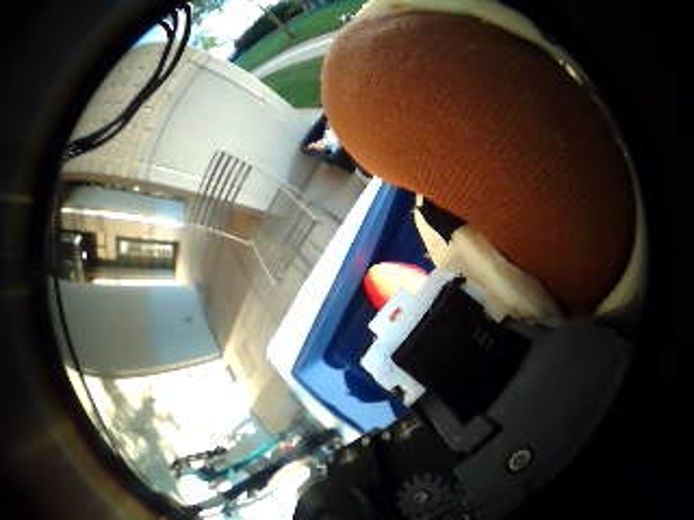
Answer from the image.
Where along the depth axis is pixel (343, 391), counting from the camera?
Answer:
Pixel (343, 391) sits about 214 millimetres away.
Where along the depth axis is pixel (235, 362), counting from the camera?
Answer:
Pixel (235, 362) sits about 2002 millimetres away.
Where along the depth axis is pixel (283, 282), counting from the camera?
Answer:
Pixel (283, 282) sits about 1480 millimetres away.
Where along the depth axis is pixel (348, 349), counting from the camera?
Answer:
Pixel (348, 349) sits about 268 millimetres away.
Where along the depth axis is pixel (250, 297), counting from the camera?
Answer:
Pixel (250, 297) sits about 1755 millimetres away.
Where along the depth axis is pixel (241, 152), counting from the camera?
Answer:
Pixel (241, 152) sits about 856 millimetres away.
